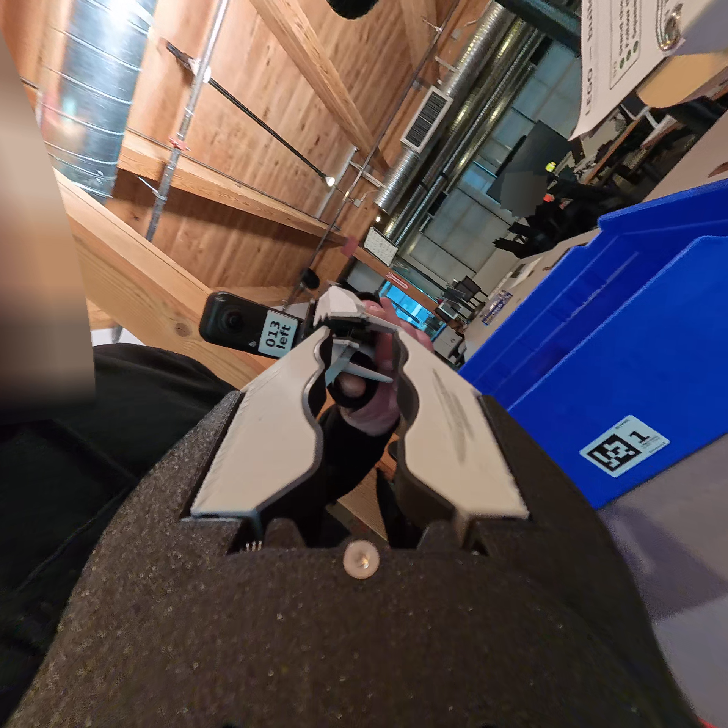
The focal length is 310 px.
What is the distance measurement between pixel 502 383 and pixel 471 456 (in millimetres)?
358

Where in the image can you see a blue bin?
(591, 354)

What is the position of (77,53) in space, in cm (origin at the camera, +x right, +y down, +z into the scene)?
(-99.4, -108.0, 106.1)

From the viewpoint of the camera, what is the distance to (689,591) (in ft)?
0.494

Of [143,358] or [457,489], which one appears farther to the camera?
[143,358]

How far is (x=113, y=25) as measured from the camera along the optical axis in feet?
3.466

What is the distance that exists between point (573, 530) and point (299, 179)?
14.680ft

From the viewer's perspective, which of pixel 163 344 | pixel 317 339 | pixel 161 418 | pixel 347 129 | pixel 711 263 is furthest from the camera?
pixel 347 129

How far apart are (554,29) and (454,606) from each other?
113.9cm

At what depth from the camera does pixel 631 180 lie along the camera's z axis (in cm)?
264.0

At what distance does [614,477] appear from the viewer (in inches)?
8.21

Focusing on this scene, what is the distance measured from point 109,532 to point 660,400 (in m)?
0.259

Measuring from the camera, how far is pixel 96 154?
1.247 meters

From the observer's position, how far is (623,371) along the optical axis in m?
0.181

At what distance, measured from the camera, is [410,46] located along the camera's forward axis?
3741 millimetres

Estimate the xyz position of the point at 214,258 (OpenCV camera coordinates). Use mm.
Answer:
(-1694, -1196, 3460)

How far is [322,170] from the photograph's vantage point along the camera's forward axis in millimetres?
4076

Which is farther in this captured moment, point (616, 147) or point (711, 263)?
point (616, 147)
